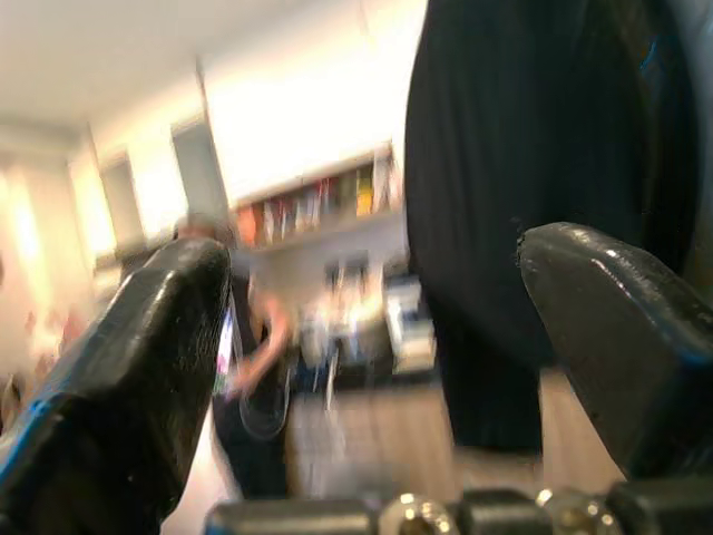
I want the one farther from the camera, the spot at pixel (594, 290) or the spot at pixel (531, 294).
the spot at pixel (531, 294)
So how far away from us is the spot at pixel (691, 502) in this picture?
0.057 metres
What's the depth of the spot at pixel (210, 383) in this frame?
0.078 metres
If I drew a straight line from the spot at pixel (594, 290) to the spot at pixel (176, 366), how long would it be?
0.068 metres
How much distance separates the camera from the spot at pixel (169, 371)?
0.066 metres
